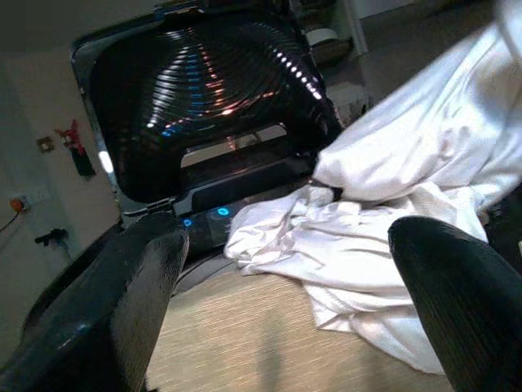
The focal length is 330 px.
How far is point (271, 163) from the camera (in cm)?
70.9
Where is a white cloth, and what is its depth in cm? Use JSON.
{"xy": [418, 173], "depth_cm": 25.5}
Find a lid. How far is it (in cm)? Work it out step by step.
Location: (185, 81)
Edge pixels: (97, 136), (314, 65)
Apparent span = √((314 - 97)² + (136 - 65)²) = 228 px
Real span ≈ 45.8 cm
Depth = focal length · real span / apparent span = 330 · 45.8 / 228 = 66.3 cm
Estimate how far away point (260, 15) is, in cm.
71.7
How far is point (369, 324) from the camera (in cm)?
27.9
